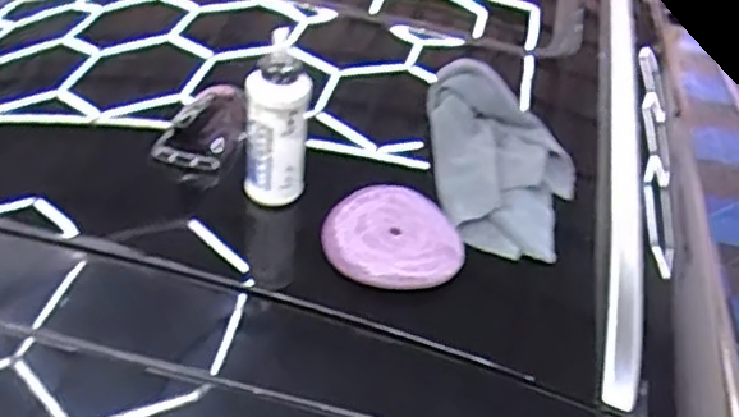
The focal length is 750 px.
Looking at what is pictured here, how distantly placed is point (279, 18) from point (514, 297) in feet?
7.46

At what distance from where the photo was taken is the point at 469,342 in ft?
2.45

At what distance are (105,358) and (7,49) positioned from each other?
4.613ft

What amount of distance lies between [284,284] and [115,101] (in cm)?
157.6

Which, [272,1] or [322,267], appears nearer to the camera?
[322,267]

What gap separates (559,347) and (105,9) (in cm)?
173.3

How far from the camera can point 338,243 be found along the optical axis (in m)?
0.78

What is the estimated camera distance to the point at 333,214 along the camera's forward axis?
2.669 feet

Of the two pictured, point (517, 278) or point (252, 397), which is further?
point (517, 278)

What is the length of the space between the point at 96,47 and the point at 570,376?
1.86 m

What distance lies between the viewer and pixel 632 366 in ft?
2.46

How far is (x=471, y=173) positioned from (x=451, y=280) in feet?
0.51

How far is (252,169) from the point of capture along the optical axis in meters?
0.81

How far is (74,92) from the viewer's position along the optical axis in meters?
2.09

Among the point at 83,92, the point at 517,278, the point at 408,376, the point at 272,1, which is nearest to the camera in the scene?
the point at 408,376

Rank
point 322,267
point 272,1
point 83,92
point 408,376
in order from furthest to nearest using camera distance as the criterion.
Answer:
point 272,1
point 83,92
point 322,267
point 408,376

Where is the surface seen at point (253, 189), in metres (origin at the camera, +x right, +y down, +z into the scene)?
(-0.129, -0.021, 0.837)

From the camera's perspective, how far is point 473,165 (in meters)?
0.88

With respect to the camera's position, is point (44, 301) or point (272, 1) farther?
point (272, 1)

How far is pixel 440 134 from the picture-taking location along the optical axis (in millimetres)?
939

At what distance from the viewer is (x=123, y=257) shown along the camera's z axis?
75.7cm

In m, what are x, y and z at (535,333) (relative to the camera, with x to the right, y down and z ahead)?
(0.167, 0.126, 0.758)

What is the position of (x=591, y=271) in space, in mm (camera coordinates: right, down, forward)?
(246, 70, 833)
